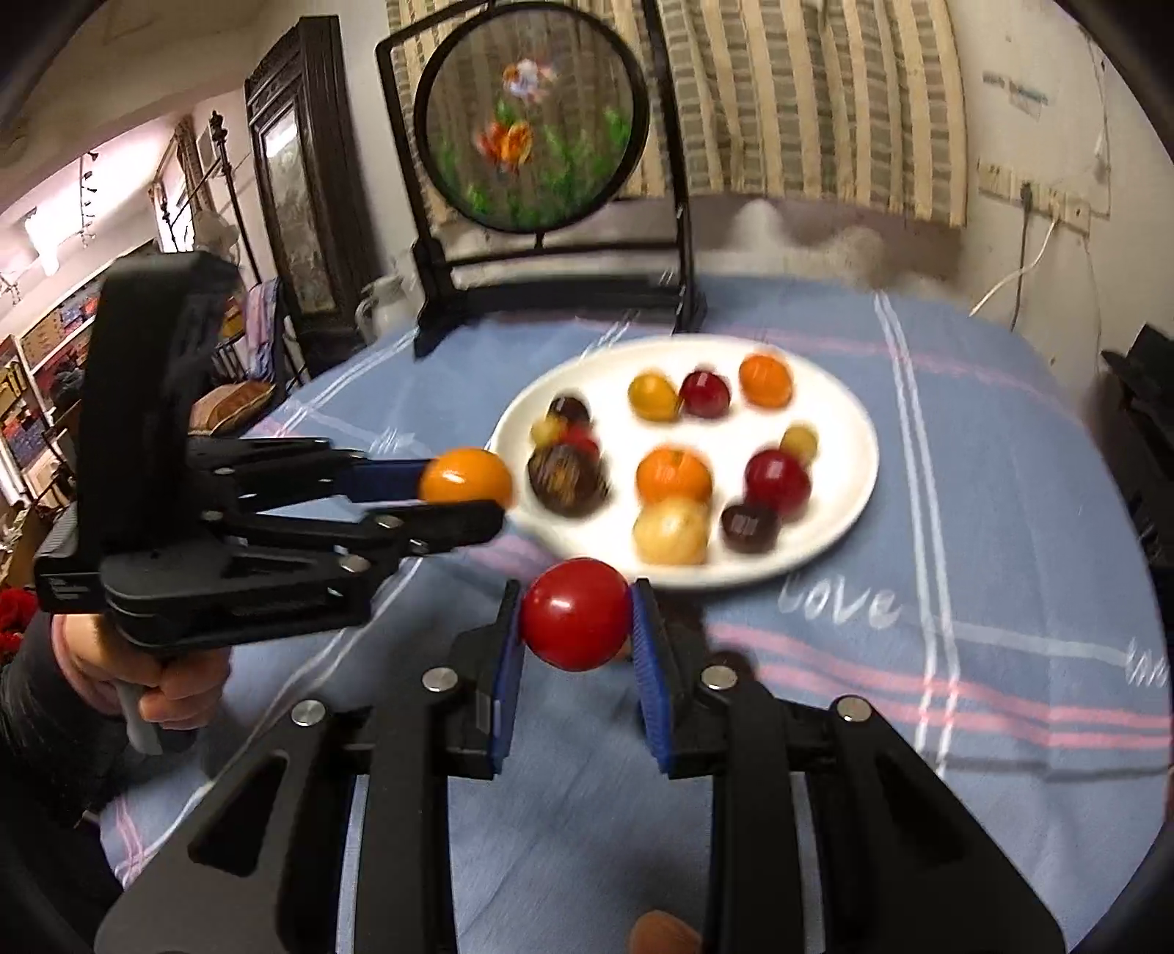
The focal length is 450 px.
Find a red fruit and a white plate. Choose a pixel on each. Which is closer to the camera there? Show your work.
Red fruit: pixel (577, 610), depth ≈ 10.8 cm
White plate: pixel (845, 465), depth ≈ 24.9 cm
Depths: 10.8 < 24.9
Closer to the camera: red fruit
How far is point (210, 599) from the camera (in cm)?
7.8
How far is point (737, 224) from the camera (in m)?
0.901
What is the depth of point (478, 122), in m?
0.387
